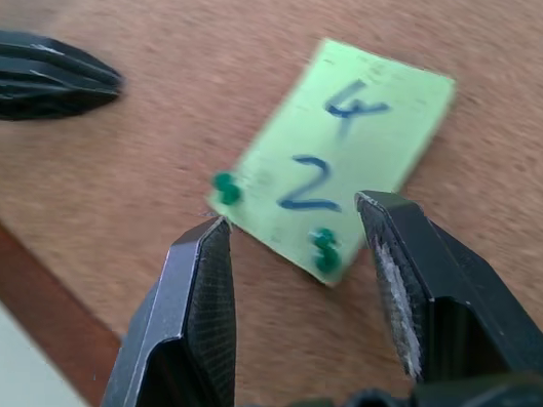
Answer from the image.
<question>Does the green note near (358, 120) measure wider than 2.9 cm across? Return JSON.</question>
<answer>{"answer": true}</answer>
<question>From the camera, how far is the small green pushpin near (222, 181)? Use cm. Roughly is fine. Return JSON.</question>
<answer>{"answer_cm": 14}</answer>
